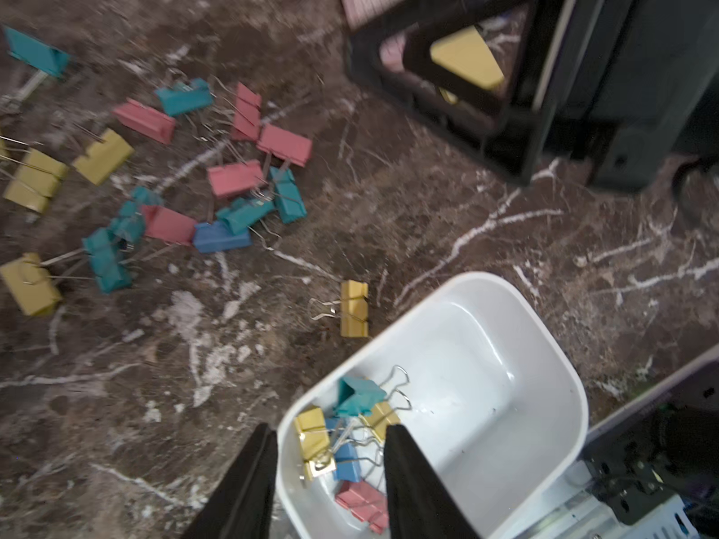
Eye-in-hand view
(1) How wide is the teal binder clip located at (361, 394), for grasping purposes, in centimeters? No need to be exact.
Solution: 3 centimeters
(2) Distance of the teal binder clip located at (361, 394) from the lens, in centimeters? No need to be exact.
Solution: 25 centimeters
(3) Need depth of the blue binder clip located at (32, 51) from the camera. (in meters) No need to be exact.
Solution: 0.31 meters
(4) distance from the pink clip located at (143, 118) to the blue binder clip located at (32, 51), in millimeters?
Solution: 134 millimeters
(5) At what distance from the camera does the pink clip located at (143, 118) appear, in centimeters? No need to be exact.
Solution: 31 centimeters
